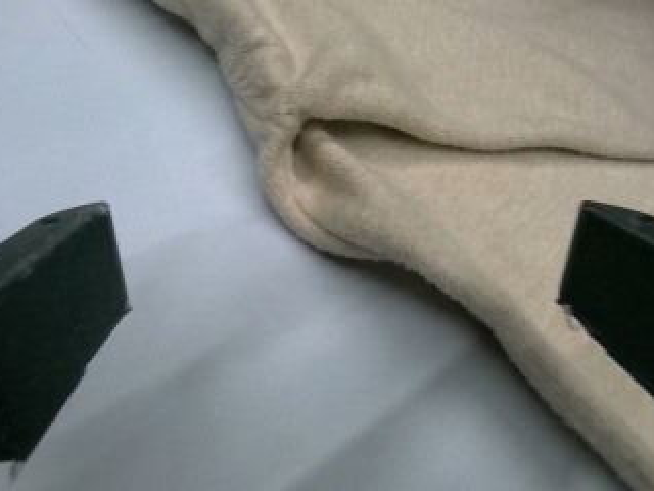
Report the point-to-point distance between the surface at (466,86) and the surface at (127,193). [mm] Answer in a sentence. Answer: The distance is about 138 mm.
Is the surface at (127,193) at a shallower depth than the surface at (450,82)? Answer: Yep.
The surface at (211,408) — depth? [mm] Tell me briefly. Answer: Maybe 108 mm.
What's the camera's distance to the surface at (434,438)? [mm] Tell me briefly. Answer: 114 mm from the camera.
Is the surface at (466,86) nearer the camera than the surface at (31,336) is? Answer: Nope.
